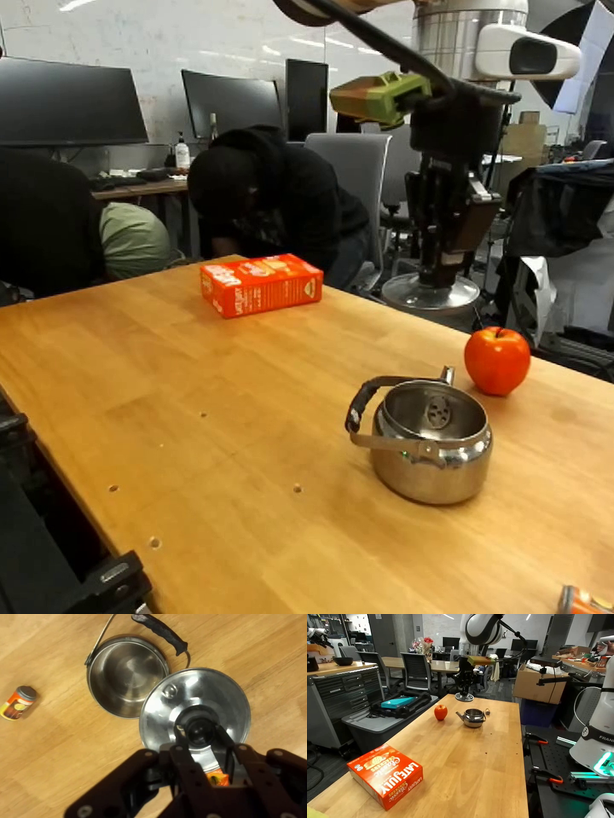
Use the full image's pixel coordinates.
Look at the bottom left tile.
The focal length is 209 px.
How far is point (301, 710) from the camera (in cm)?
37.1
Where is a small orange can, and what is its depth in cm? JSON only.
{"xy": [18, 703], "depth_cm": 31.2}
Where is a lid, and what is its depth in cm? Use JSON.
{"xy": [222, 691], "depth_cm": 17.3}
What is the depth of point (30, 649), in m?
0.310
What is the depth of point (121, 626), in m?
0.305
